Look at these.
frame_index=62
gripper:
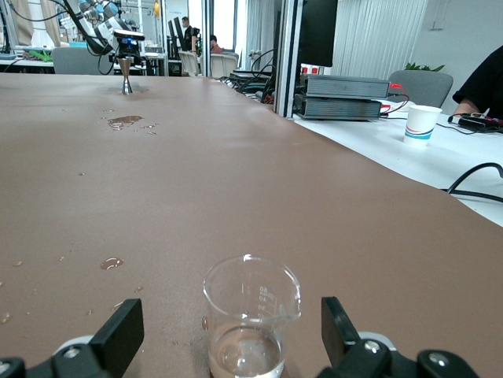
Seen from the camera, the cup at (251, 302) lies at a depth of 8.9 in.
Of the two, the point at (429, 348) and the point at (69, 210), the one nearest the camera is the point at (429, 348).
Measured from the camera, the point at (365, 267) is 10.8 in away.
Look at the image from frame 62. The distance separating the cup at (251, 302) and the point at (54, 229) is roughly 8.5 in.
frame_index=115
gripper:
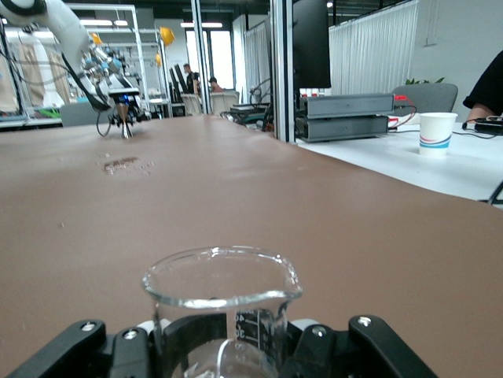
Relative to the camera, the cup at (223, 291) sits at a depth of 5.2 in.
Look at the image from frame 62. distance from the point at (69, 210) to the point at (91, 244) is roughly 3.1 in
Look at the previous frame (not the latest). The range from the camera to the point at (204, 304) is 8.8 in.
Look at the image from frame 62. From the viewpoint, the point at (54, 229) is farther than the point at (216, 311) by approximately 3.5 in.
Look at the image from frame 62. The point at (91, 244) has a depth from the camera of 11.1 in.
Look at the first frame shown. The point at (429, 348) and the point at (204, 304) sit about 6.2 in from each other.
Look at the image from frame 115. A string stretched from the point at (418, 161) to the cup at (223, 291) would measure 23.4 in.
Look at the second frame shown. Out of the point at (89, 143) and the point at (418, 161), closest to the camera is the point at (418, 161).
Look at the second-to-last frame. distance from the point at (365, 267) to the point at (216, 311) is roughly 5.6 in
